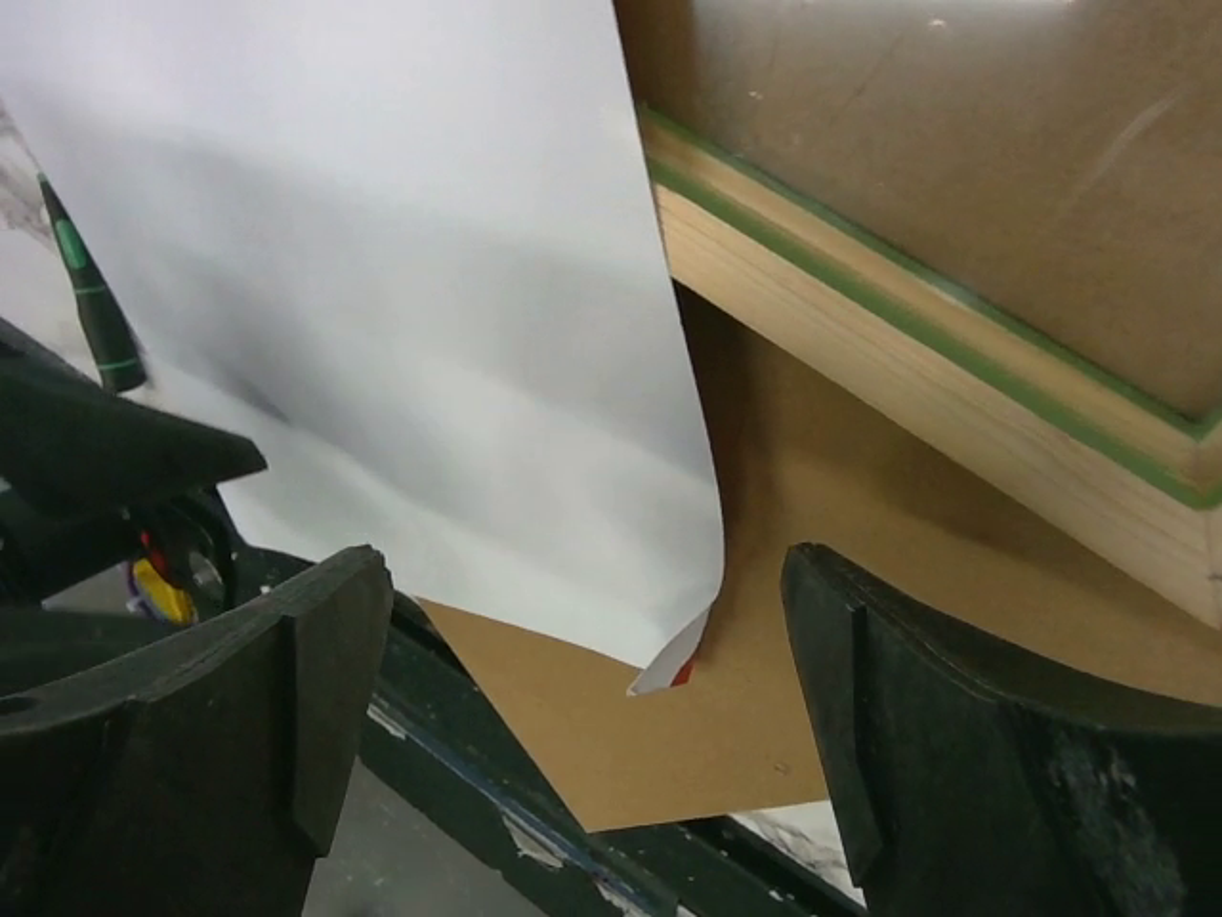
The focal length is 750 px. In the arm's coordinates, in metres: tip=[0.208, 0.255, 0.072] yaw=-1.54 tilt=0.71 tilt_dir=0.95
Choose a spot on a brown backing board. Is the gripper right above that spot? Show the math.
Brown backing board: pixel (812, 467)
Spot straight below the gripper: (683, 484)
Error right in the picture ≈ 0.026 m
Error up in the picture ≈ 0.004 m
Picture right, in the arm's axes = (cos(yaw), sin(yaw)) = (cos(-1.54), sin(-1.54)) = (0.031, -1.000)
Picture up, in the arm's axes = (-sin(yaw), cos(yaw)) = (1.000, 0.031)
Move = error right × picture right + error up × picture up = 0.026 × (0.031, -1.000) + 0.004 × (1.000, 0.031) = (0.005, -0.026) m
Target = tip + move = (0.208, 0.255) + (0.005, -0.026) = (0.213, 0.229) m
Distance to move = √(0.005² + (-0.026)²) = 0.026 m
Lined up (within 0.02 m)? 0.026 ≥ 0.02, so no
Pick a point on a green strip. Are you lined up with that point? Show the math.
Green strip: pixel (722, 209)
Spot straight below the gripper: (683, 484)
Error right in the picture ≈ 0.009 m
Error up in the picture ≈ 0.063 m
Picture right, in the arm's axes = (cos(yaw), sin(yaw)) = (cos(-1.54), sin(-1.54)) = (0.031, -1.000)
Picture up, in the arm's axes = (-sin(yaw), cos(yaw)) = (1.000, 0.031)
Move = error right × picture right + error up × picture up = 0.009 × (0.031, -1.000) + 0.063 × (1.000, 0.031) = (0.063, -0.007) m
Target = tip + move = (0.208, 0.255) + (0.063, -0.007) = (0.271, 0.248) m
Distance to move = √(0.063² + (-0.007)²) = 0.063 m
Lined up (within 0.02 m)? 0.063 ≥ 0.02, so no
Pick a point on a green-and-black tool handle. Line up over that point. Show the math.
Green-and-black tool handle: pixel (107, 333)
Spot straight below the gripper: (683, 484)
Error right in the picture ≈ -0.311 m
Error up in the picture ≈ -0.013 m, after correcting for the viewing angle (in raw pixels, the point is above the landing spot)
Picture right, in the arm's axes = (cos(yaw), sin(yaw)) = (cos(-1.54), sin(-1.54)) = (0.031, -1.000)
Picture up, in the arm's axes = (-sin(yaw), cos(yaw)) = (1.000, 0.031)
Move = error right × picture right + error up × picture up = -0.311 × (0.031, -1.000) + (-0.013) × (1.000, 0.031) = (-0.023, 0.311) m
Target = tip + move = (0.208, 0.255) + (-0.023, 0.311) = (0.185, 0.566) m
Distance to move = √((-0.023)² + 0.311²) = 0.312 m
Lined up before moving (within 0.02 m)? 0.312 ≥ 0.02, so no
